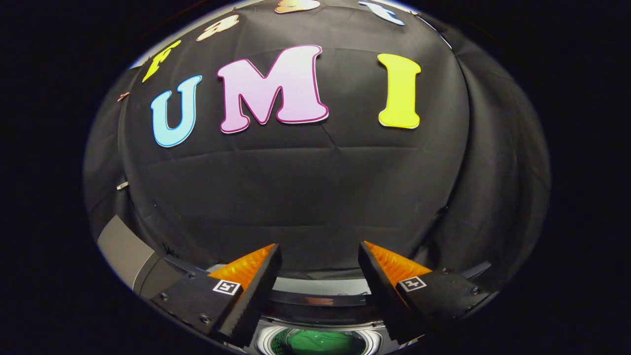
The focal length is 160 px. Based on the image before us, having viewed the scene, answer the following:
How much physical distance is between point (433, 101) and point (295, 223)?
2.242 ft

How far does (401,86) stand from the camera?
34.7 centimetres

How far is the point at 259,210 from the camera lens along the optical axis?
0.545 m

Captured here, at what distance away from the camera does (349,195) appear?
51.9 cm

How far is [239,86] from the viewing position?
1.184ft

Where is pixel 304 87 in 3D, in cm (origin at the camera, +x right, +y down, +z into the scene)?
(-4.4, -30.6, 37.1)

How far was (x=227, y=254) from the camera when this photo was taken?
61.1 cm

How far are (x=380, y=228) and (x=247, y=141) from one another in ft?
1.919

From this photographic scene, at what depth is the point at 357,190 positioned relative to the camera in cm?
51.3

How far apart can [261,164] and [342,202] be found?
0.301 meters

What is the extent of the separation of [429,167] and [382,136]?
0.739ft

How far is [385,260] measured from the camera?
0.108 m

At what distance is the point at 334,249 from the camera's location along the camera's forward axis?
1.947 ft

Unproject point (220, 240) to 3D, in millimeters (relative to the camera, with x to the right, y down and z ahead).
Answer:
(-448, 291, 586)

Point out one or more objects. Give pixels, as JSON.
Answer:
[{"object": "washing machine", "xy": [319, 296]}, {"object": "flat grey panel", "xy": [125, 251]}]

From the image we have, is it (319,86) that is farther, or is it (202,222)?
(202,222)

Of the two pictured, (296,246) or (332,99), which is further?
(296,246)
